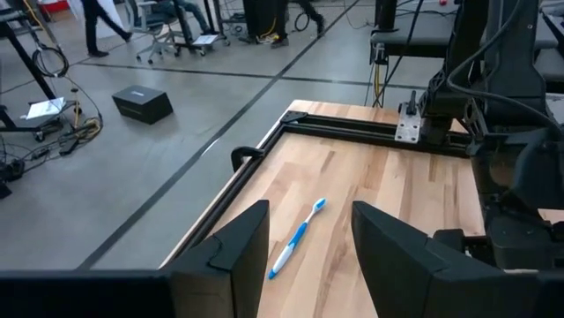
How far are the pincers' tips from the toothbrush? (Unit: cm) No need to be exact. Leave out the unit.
44
